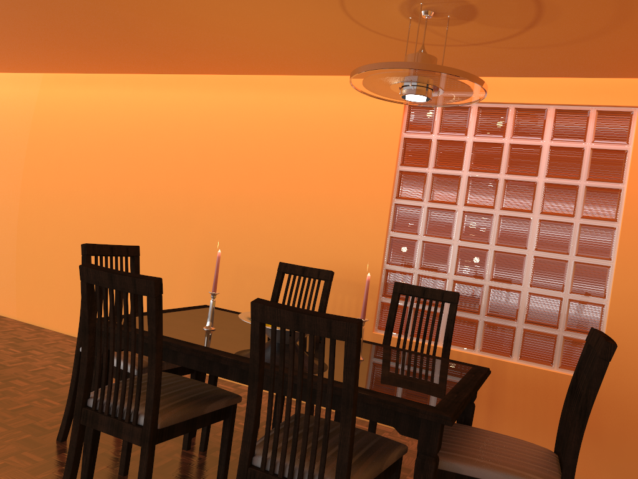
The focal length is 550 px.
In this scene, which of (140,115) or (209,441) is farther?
(140,115)

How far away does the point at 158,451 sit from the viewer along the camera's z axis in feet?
7.38

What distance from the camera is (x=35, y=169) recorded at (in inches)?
161

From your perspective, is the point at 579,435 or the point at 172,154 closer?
the point at 579,435

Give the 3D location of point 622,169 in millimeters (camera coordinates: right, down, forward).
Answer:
(1373, -317, 2497)

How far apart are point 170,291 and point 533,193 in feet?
7.32

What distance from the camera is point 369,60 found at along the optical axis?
233 cm

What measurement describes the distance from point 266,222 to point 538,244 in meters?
1.49

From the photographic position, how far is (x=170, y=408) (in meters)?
1.61

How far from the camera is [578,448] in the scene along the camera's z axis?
1444 mm

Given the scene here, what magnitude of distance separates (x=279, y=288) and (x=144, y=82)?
1915 mm

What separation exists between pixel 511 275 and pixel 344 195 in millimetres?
968

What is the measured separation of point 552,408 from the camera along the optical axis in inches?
101

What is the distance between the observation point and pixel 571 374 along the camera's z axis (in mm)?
2557

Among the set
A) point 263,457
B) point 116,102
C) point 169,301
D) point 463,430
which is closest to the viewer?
point 263,457

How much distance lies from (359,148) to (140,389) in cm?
188

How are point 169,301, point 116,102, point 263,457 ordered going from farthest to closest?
point 116,102 → point 169,301 → point 263,457

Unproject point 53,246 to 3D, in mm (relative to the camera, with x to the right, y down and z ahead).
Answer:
(-1913, 47, 3978)

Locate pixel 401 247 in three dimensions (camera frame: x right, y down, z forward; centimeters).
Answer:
(44, 4, 291)

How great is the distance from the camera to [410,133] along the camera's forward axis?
291 cm

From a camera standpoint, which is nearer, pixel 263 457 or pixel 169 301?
pixel 263 457

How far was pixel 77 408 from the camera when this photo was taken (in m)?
1.63

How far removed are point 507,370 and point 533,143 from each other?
1100 millimetres
